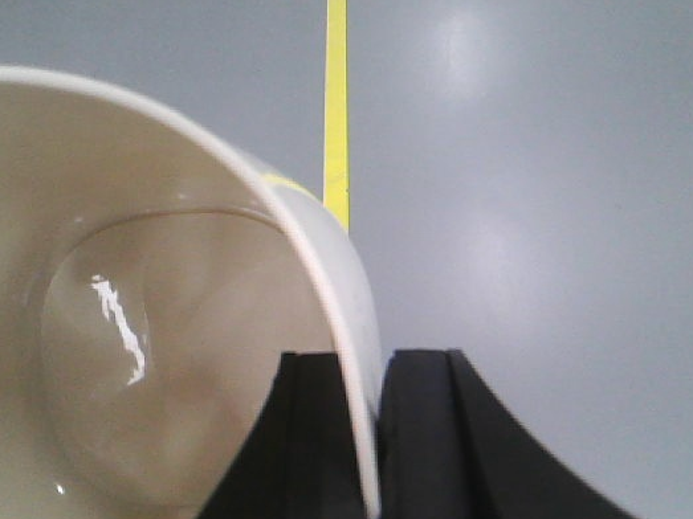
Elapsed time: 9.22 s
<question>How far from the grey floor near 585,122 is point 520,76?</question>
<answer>0.19 m</answer>
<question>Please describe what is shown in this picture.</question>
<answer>A pale, round, open container is seen close up beside black gripper fingers, above a smooth grey surface with a yellow stripe.</answer>
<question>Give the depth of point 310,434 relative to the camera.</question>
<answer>0.10 m</answer>
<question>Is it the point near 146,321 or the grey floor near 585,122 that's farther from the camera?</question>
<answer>the grey floor</answer>
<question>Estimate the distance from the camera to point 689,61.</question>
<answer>1.56 m</answer>
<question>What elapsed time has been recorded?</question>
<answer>9.22 s</answer>
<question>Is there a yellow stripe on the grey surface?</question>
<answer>Yes, there is.</answer>
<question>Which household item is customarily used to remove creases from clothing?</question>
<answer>An iron.</answer>
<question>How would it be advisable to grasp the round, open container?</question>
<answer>Gently, by its rim.</answer>
